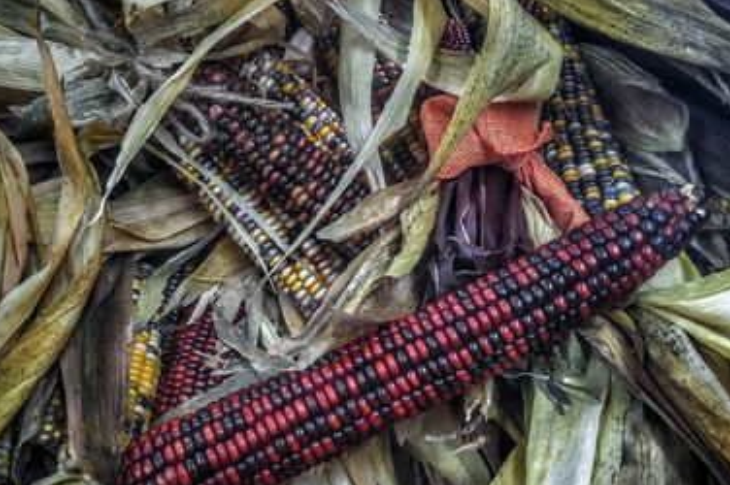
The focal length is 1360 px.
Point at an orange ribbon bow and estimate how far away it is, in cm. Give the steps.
Position in the image: (503, 150)
Edge pixels: (426, 101), (587, 216)
Size in pixels = sqrt((587 - 426)**2 + (216 - 101)**2) = 198 px
Physical size ~ 6.4 cm
Distance = focal length * physical size / size in pixels = 1360 * 6.4 / 198 = 44.0 cm
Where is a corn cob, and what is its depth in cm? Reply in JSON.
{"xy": [398, 365], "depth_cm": 40.9}
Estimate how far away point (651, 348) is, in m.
0.418
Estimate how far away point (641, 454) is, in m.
0.420
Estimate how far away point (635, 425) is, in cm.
42.3
